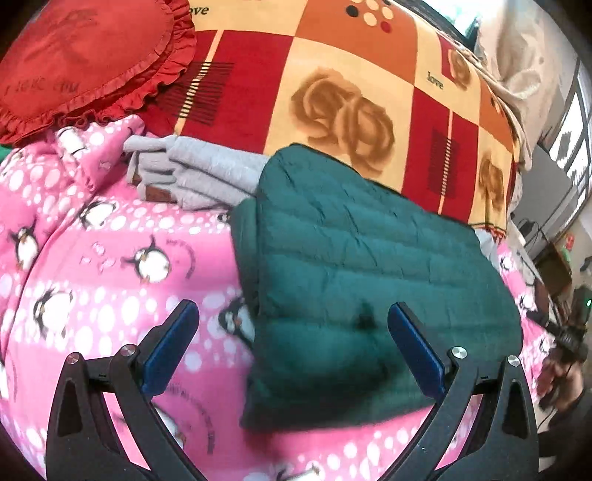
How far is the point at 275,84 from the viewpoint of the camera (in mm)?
303

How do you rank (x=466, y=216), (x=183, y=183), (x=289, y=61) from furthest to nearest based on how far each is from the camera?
(x=466, y=216) → (x=289, y=61) → (x=183, y=183)

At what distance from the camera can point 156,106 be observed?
0.251 m

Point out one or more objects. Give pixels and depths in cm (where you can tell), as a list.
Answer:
- dark green quilted puffer jacket (363, 266)
- pink penguin blanket (103, 281): 15.1 cm
- red frilled heart cushion (81, 55)
- folded grey garment (199, 173): 23.9 cm

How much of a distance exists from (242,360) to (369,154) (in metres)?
0.374

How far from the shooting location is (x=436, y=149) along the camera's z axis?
1.332 ft

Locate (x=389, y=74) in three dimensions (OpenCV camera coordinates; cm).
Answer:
(19.0, -33.0, 32.8)

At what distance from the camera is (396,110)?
35.7 centimetres

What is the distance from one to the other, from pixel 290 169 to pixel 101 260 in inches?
8.58

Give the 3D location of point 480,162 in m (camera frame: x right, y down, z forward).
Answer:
(0.528, -0.223, 0.448)

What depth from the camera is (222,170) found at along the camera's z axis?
243mm

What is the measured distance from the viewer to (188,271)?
0.623 ft

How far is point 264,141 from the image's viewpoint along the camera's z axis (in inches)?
12.73

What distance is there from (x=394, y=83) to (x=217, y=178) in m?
0.388

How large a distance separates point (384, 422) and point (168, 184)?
1.043 feet

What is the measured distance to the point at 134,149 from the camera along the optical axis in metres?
0.208

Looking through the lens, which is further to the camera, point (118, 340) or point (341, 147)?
point (341, 147)

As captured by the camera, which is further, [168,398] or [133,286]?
[133,286]
